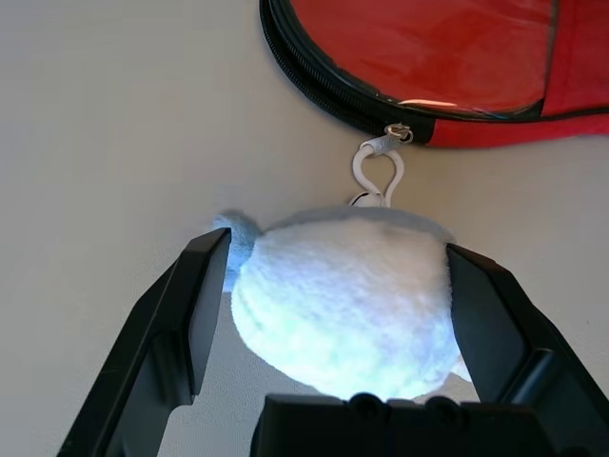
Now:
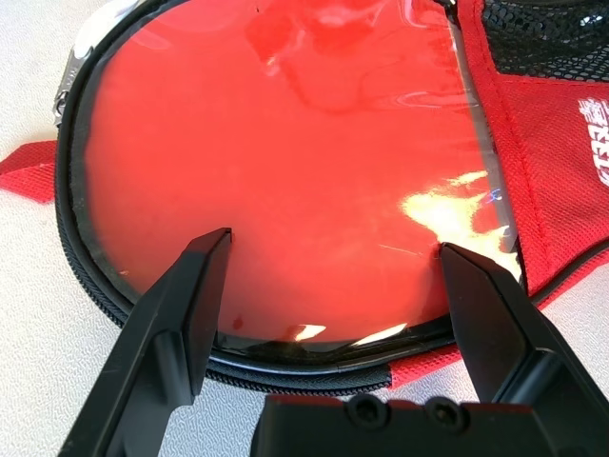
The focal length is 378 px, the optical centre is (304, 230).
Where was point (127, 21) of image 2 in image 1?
out of view
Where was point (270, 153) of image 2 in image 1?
out of view
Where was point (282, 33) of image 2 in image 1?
out of view
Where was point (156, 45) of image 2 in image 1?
out of view
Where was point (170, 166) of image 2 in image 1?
out of view
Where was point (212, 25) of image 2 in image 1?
out of view
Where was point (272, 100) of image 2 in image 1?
out of view
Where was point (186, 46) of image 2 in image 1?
out of view
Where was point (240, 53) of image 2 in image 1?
out of view
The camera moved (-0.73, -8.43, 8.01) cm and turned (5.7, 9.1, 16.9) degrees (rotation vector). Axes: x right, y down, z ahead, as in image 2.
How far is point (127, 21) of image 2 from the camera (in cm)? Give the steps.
In image 1: out of view, so can't triangulate
Depth by eye ≈ 16.2 cm
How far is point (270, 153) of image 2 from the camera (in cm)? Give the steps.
In image 1: out of view, so can't triangulate
Depth by eye ≈ 14.5 cm
